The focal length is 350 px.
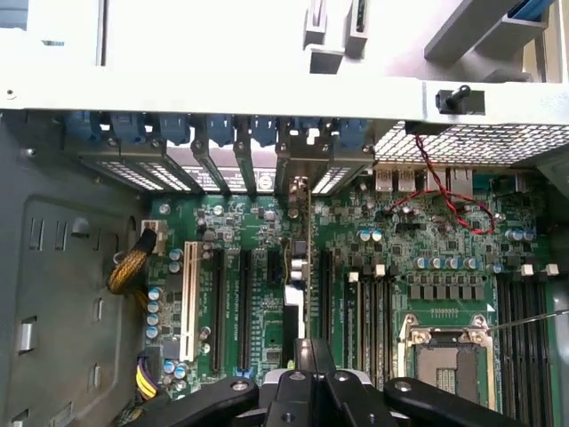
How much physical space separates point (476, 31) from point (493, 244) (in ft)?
0.548

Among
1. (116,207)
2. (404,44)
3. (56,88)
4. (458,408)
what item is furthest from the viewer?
(404,44)

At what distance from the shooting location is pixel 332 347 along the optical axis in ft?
0.877

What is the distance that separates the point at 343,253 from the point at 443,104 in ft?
0.529

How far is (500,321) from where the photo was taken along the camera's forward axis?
0.276 meters

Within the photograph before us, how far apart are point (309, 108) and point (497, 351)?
0.260m

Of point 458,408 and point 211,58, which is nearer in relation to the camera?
point 458,408

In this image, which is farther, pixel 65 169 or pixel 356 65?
pixel 356 65

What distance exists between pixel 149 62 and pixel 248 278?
0.651 feet

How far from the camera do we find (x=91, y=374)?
20.0 centimetres

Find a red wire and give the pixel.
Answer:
[444, 191]

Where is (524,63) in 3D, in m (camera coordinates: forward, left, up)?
(0.314, -0.219, 0.140)

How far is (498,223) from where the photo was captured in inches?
11.21

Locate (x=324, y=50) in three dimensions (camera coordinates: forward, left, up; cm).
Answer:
(26.5, -3.1, 12.7)

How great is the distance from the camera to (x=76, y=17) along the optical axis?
273 mm

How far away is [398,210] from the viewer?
0.281 metres

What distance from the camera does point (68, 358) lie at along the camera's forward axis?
0.583ft

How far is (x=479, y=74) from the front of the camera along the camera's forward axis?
0.306 metres
